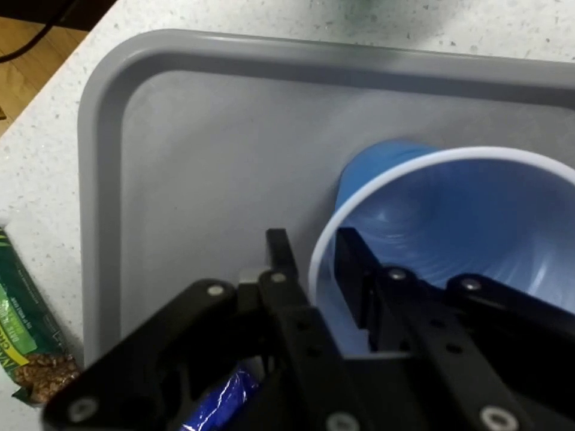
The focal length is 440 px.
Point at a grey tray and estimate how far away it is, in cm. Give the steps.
Position in the image: (227, 120)
Opposite edges: (81, 210), (538, 61)
Span in the image = √((538 − 81)² + (210 − 61)²) = 481 px
Physical span ≈ 25.0 cm
Distance from the camera = focal length × physical span ÷ span in the image = 440 × 25.0 ÷ 481 = 22.9 cm
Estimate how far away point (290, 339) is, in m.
0.091
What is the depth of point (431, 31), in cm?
22.0
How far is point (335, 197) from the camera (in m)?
0.251
